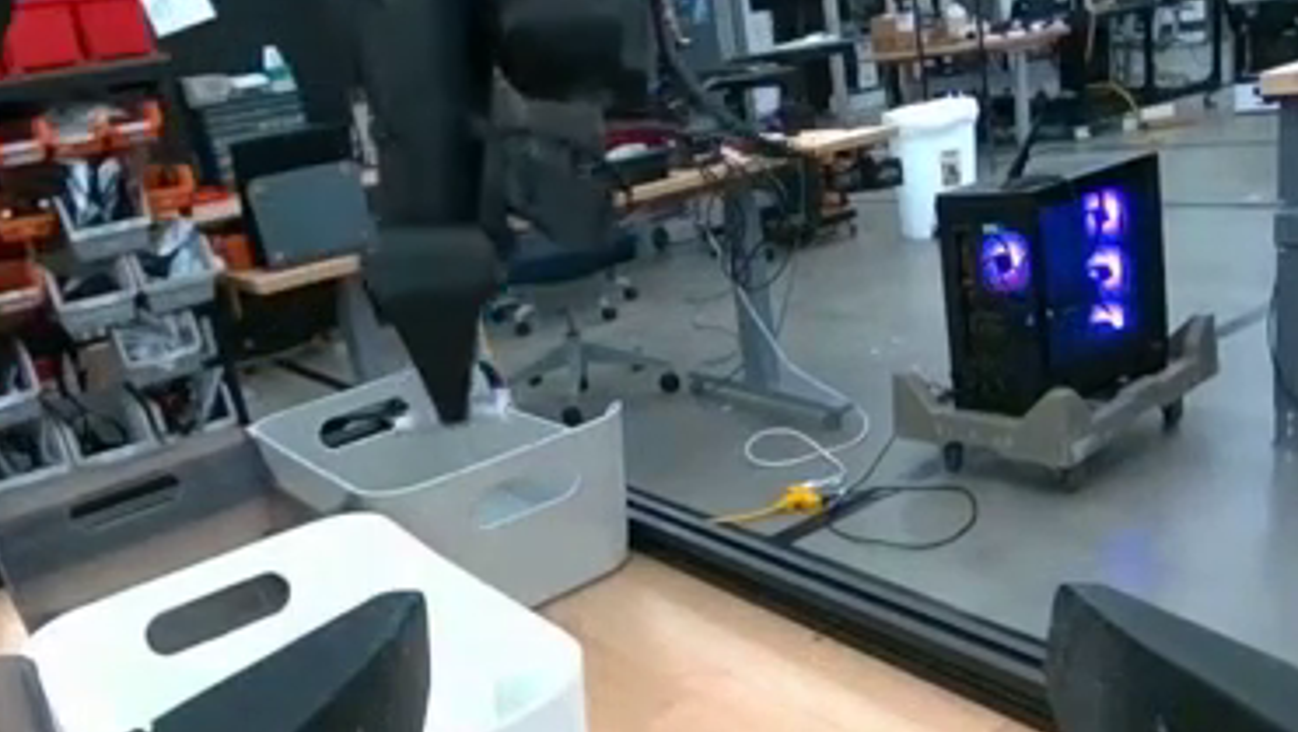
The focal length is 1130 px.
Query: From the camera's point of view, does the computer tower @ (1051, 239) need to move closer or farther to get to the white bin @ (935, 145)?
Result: Farther.
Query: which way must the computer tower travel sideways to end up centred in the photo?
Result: Left.
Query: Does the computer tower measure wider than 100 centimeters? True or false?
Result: False.
